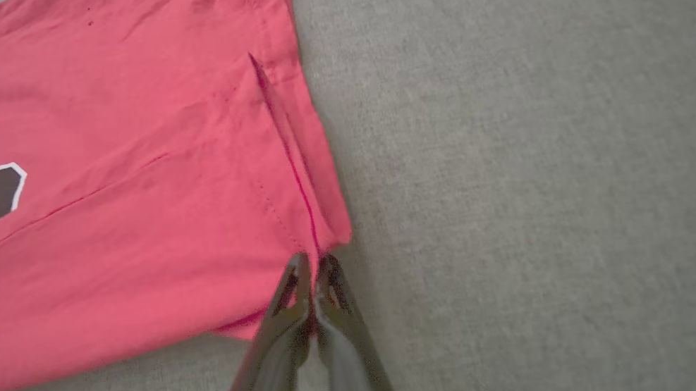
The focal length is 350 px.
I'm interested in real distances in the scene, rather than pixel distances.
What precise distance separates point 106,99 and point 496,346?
199 millimetres

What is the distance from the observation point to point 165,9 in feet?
0.609

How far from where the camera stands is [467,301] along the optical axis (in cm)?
12.0

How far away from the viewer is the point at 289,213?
0.410ft

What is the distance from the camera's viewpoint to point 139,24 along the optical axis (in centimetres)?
18.4

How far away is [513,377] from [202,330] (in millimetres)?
106

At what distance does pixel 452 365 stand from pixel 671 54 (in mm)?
148

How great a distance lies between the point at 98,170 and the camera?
0.463ft

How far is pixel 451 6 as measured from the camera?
169mm

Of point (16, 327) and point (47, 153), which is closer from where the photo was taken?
point (16, 327)

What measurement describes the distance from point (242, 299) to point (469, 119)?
109mm

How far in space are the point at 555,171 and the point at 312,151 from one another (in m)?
0.088

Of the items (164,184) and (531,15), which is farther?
(531,15)

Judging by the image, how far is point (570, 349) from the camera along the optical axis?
0.114 m

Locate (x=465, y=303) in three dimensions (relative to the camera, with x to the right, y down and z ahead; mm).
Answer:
(40, 37, 119)

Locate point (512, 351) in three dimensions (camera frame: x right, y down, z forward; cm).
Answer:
(5.4, 5.1, 11.4)

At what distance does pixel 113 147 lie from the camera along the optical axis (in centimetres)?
14.7

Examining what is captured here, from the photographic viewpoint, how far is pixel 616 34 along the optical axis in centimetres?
15.5

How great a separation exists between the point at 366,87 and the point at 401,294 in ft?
0.286

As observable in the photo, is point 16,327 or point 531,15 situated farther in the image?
point 531,15

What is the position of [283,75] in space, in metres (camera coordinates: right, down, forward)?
(-0.028, -0.052, 0.156)
